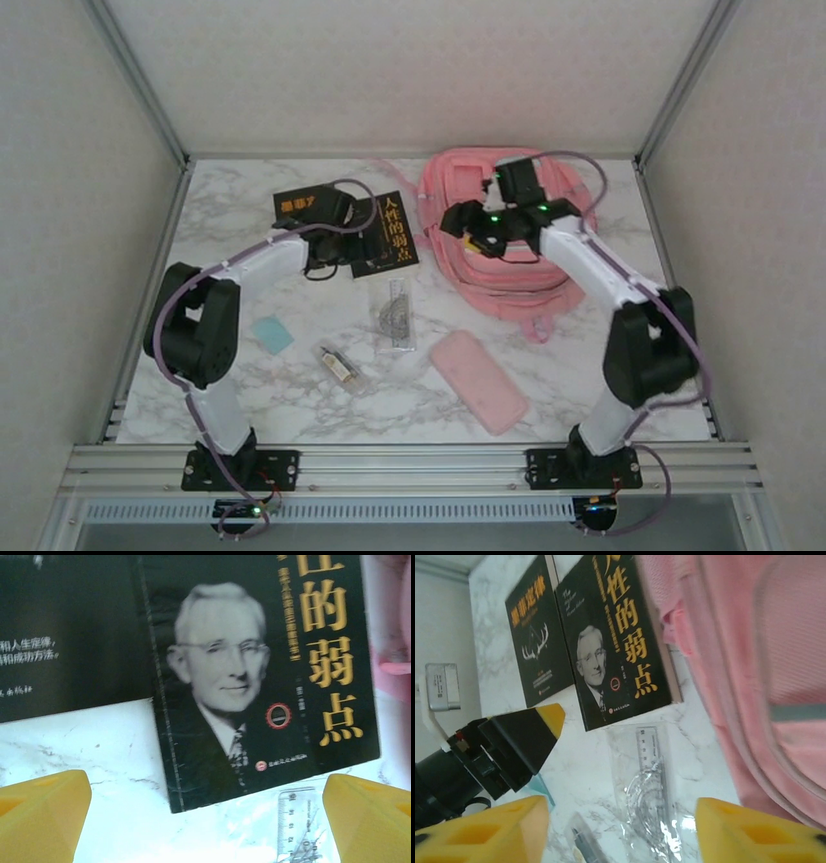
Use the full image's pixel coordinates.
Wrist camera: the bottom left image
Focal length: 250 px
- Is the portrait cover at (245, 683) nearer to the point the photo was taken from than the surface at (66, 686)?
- no
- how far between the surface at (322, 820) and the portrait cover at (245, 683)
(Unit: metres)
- approx. 0.122 metres
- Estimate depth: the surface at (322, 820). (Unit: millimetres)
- approx. 184 millimetres
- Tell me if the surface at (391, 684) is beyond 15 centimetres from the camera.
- yes
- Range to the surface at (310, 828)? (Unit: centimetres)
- approx. 18.2 centimetres
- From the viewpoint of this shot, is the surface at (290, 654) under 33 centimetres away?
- yes
